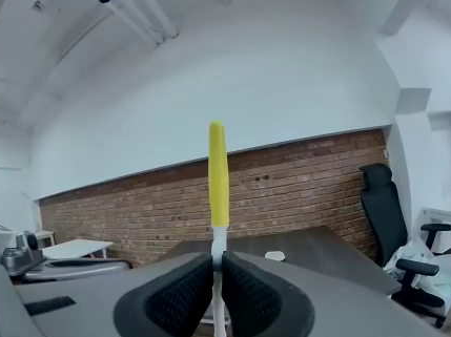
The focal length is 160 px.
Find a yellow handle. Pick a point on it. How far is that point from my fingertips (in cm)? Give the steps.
Where the fingertips would meet: pixel (212, 248), depth: about 10.7 cm
Yellow handle: pixel (218, 169), depth: about 11.9 cm
Ahead = object depth - fingertip depth = 11.9 - 10.7 = 1.2 cm
Right of the fingertips: about 0.4 cm
Down from the fingertips: about -5.6 cm
Distance = sqrt(ahead^2 + right^2 + down^2) = sqrt(1.2^2 + 0.4^2 + (-5.6)^2) = 5.7 cm
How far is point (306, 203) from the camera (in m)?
1.106
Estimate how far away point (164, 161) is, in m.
1.236
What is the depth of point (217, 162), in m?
0.119
